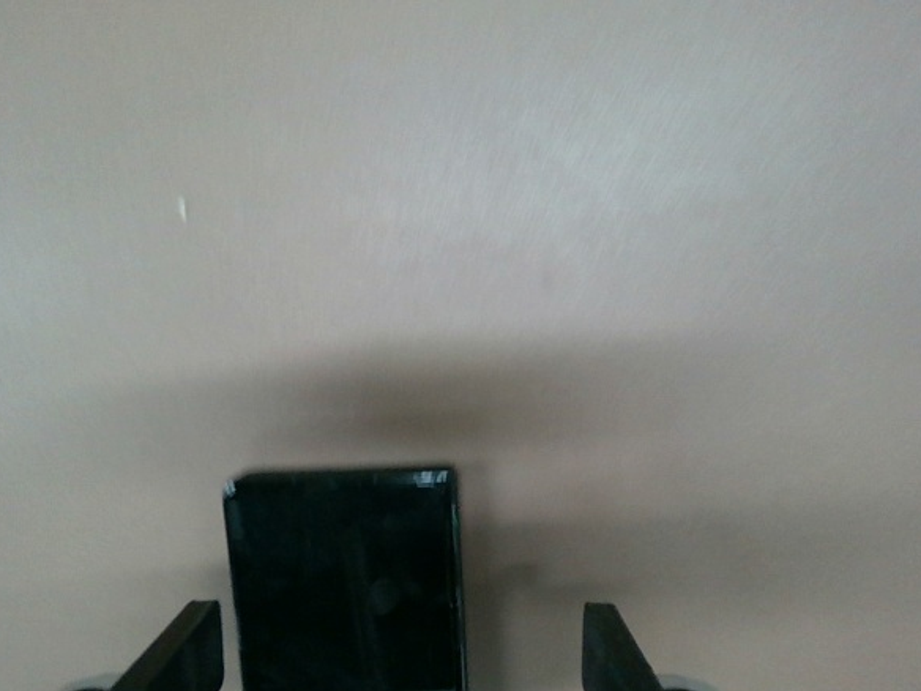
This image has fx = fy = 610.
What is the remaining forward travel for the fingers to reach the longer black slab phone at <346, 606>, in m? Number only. 0.013
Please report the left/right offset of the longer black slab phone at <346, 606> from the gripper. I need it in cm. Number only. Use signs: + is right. -1.8
